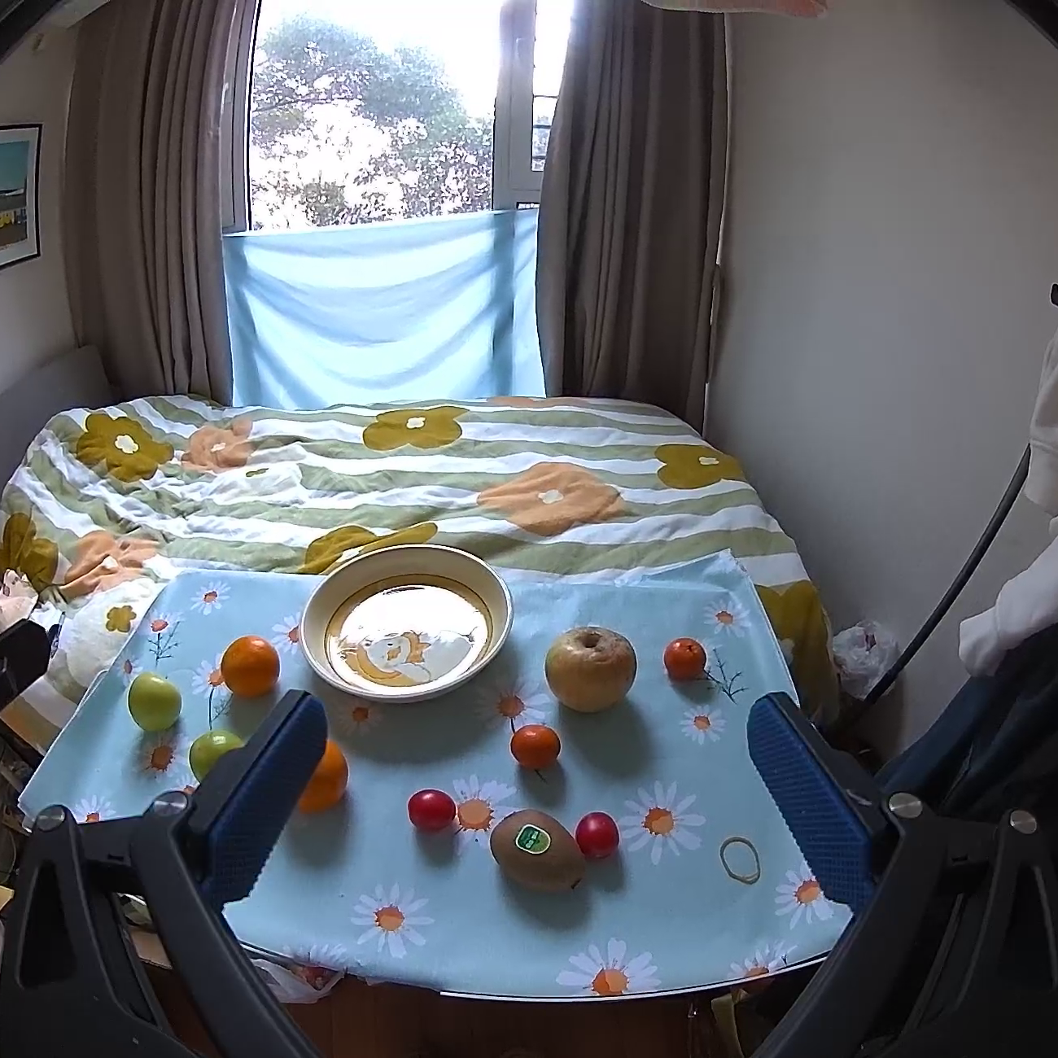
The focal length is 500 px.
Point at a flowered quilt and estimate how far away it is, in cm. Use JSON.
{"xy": [371, 481], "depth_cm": 104.4}
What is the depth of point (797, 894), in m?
0.256
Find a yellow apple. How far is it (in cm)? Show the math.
Location: (589, 670)
Opposite edges: (544, 669), (636, 669)
Size in pixels = 636 − 544 = 92 px
True size ≈ 7.2 cm
Depth = focal length × true size ÷ size in pixels = 500 × 7.2 ÷ 92 = 39.1 cm
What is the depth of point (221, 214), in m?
1.120
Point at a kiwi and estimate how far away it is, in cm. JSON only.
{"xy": [538, 848], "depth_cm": 27.2}
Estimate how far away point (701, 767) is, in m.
0.355
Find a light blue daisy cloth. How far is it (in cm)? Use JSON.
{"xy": [452, 920], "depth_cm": 25.7}
